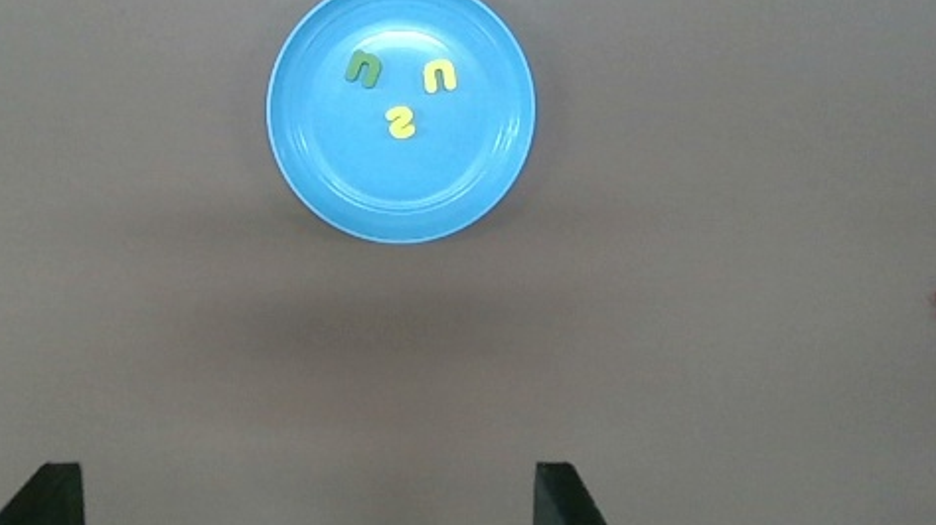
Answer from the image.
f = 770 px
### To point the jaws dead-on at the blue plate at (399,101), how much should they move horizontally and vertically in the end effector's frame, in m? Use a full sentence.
The in-plane displacement from the gripper axis to the blue plate at (399,101) amounts to 0.040m right and 0.092m up.

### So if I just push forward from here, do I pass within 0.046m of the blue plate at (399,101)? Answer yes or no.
No

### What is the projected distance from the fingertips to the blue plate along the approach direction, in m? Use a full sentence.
Measured along the approach axis, the fingertips are short of the blue plate by 0.426m.

